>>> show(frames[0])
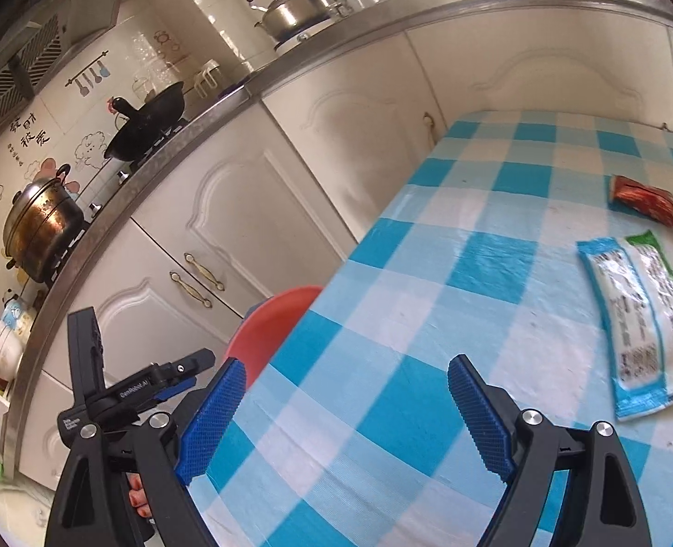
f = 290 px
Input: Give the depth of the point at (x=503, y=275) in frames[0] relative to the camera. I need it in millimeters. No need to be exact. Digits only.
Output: 170
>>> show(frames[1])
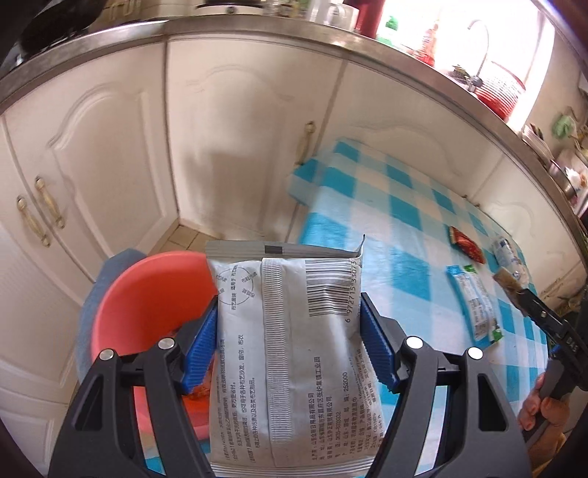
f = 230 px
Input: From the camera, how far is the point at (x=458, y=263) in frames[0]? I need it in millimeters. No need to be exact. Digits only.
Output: 197
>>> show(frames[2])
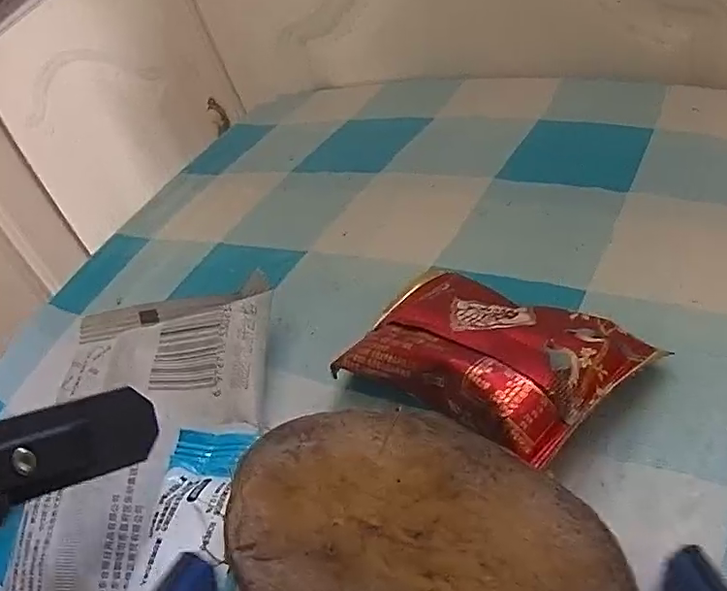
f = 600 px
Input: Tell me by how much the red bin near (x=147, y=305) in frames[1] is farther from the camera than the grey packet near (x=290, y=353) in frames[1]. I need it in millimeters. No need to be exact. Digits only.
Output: 179
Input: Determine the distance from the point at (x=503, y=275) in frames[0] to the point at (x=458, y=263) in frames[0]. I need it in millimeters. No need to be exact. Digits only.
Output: 37
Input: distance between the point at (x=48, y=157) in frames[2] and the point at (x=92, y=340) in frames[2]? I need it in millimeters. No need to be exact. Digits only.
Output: 554
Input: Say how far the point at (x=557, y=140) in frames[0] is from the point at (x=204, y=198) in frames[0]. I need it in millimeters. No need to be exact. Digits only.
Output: 652
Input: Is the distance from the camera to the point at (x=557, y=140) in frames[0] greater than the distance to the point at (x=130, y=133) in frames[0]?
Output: no
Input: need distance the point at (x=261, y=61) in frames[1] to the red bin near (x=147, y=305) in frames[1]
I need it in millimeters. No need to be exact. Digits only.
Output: 486
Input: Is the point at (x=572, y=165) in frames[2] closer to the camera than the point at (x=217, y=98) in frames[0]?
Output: yes
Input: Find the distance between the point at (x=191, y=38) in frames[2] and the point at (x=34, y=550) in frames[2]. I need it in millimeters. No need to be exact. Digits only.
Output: 378
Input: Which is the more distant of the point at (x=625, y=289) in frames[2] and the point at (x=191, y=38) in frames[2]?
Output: point at (x=191, y=38) in frames[2]
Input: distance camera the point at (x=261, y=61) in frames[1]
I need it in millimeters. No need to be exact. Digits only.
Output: 346
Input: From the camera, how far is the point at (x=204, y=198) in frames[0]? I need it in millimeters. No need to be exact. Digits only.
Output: 581
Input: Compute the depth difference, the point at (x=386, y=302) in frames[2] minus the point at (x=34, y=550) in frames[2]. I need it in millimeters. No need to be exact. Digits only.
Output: 50
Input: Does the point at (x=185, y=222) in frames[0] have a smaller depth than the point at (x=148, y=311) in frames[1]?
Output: no
